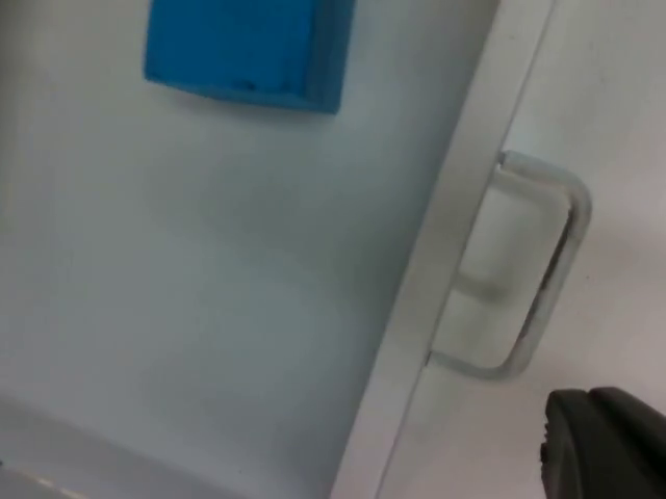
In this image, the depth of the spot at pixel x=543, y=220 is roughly two hundred fifteen millimetres.
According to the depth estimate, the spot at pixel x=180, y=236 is two hundred sixty-two millimetres from the camera.
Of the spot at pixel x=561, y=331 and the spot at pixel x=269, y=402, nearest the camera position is the spot at pixel x=561, y=331.
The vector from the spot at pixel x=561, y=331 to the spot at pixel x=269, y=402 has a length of one hundred fifteen millimetres.
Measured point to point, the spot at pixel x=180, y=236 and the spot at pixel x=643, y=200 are one hundred seventy-two millimetres apart.
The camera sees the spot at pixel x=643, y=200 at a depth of two hundred four millimetres.
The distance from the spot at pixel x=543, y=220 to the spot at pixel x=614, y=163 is twenty-eight millimetres.
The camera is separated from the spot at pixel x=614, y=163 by two hundred seven millimetres.
